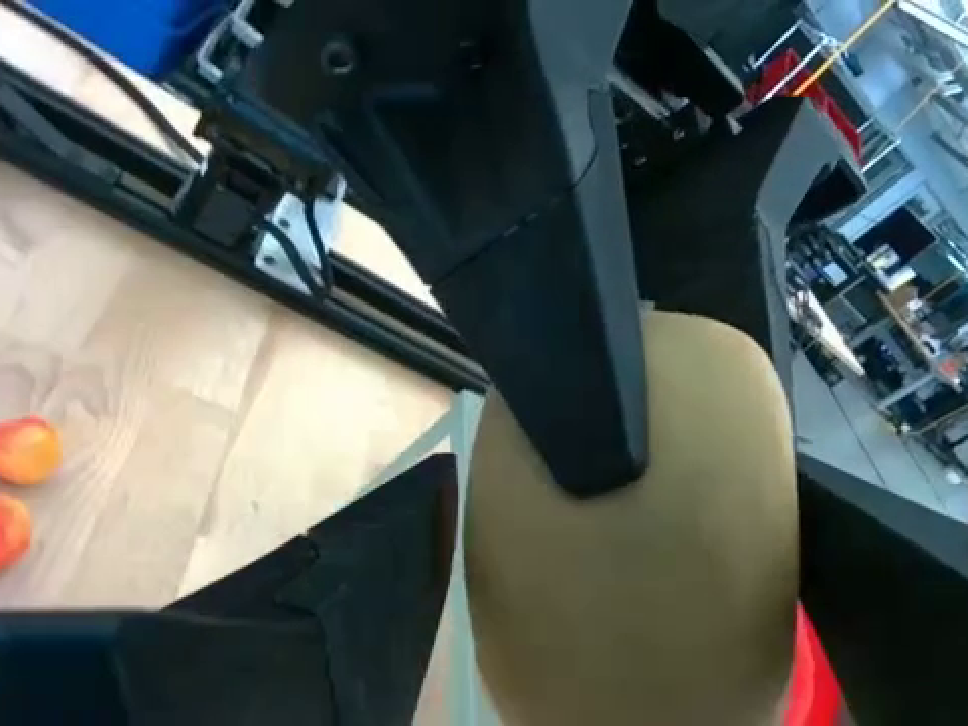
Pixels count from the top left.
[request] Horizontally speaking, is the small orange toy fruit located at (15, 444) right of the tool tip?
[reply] No.
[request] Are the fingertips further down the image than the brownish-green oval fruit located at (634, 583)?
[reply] No.
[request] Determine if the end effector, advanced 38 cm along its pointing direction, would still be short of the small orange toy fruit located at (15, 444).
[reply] No.
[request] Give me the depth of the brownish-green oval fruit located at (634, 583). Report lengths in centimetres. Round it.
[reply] 8
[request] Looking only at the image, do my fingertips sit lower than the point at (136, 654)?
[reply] No.
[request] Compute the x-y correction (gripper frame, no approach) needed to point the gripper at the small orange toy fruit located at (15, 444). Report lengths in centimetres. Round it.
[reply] 26 left, 8 down
